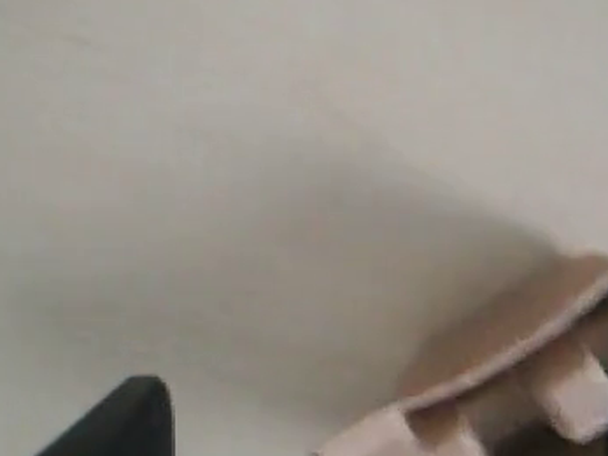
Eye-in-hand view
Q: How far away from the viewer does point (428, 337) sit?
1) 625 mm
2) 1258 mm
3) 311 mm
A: 3
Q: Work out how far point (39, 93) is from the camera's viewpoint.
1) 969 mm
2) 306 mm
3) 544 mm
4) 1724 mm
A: 2
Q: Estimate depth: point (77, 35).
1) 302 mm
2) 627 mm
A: 1
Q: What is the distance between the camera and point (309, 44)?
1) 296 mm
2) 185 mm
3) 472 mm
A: 1
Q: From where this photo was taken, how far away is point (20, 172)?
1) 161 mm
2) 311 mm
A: 2
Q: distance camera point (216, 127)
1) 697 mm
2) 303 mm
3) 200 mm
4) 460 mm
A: 2
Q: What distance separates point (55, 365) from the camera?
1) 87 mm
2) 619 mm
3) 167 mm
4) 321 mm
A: 4
